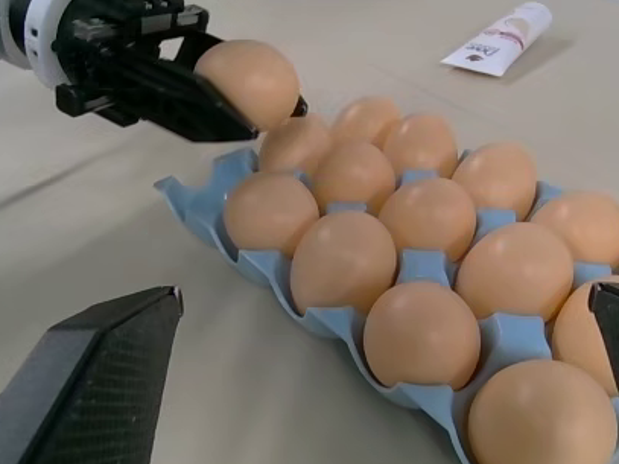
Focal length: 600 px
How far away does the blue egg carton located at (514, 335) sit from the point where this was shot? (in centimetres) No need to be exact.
22 centimetres.
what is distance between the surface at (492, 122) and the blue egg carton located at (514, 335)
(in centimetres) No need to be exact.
It's about 26 centimetres.
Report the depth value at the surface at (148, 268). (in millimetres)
Its depth is about 316 millimetres.
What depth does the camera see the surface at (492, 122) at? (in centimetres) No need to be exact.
45 centimetres from the camera.
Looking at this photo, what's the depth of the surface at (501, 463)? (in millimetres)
Roughly 185 millimetres from the viewpoint.
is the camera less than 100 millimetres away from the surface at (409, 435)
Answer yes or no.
No
